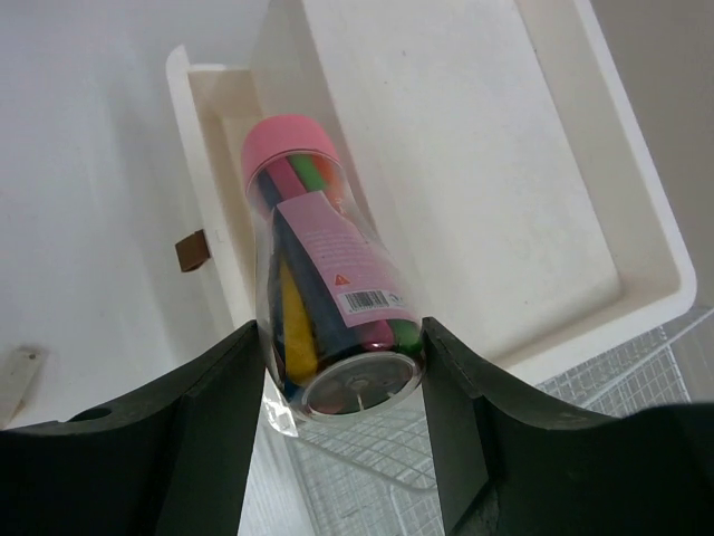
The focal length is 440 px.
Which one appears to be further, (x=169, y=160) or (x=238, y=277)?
(x=169, y=160)

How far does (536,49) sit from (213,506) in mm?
333

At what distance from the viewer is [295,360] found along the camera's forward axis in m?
0.114

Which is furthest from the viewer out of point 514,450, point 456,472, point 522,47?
point 522,47

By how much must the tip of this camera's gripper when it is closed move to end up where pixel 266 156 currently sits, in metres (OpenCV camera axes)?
(-0.029, -0.062, 0.015)

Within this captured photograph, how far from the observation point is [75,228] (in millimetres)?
378

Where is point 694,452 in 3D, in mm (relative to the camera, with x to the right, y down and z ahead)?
(25, 13, 32)

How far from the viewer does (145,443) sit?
6.4 cm

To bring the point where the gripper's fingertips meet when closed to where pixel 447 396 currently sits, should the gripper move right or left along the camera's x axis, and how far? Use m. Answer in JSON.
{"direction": "right", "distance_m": 0.026}

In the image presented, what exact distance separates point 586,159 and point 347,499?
0.369 m

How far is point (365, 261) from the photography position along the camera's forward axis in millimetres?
129

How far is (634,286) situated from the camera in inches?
11.24

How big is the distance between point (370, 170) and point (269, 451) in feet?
1.000

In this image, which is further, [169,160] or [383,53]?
[169,160]

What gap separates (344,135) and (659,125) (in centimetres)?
33.3

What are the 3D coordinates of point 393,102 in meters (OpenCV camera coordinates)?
(0.019, -0.094, 0.246)

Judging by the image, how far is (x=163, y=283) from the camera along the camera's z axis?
40.0 centimetres

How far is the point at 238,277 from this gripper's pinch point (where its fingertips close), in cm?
14.4

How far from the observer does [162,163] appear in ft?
1.382

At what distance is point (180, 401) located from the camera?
81 millimetres

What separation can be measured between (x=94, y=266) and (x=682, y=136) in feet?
1.713

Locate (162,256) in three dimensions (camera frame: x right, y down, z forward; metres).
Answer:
(-0.181, -0.014, 0.404)

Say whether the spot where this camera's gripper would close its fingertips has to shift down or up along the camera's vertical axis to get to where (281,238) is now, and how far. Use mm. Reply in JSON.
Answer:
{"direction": "up", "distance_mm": 29}

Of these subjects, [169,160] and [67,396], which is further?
[169,160]

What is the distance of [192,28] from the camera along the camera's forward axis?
46.4cm

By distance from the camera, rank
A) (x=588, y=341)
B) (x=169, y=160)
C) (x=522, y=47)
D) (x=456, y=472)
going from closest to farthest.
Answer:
(x=456, y=472) → (x=588, y=341) → (x=522, y=47) → (x=169, y=160)

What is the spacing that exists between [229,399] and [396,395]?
0.164 feet
